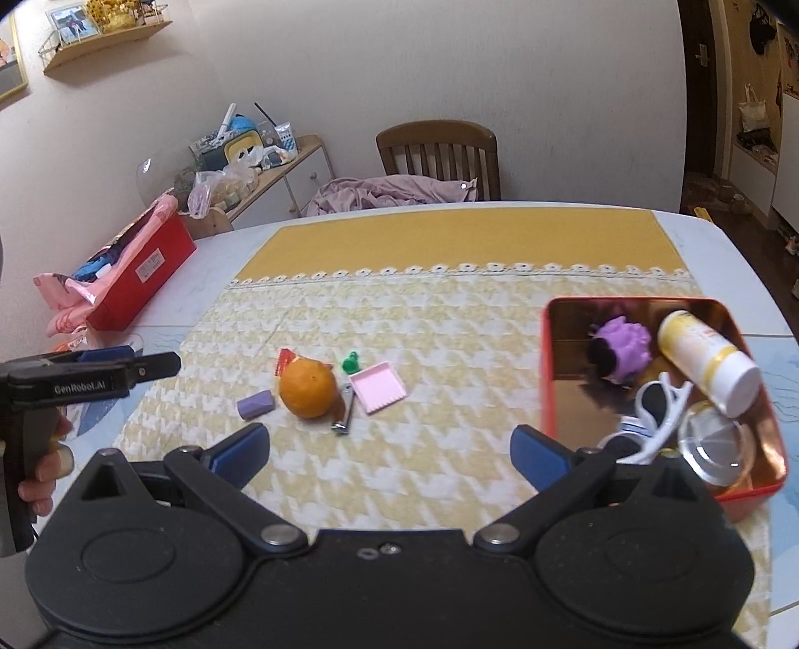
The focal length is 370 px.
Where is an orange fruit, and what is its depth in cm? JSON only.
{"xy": [309, 391], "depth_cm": 31.0}
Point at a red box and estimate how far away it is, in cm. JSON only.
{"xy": [170, 246], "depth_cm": 69.9}
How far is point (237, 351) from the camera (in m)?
0.445
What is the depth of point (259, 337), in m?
0.453
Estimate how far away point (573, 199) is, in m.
1.111
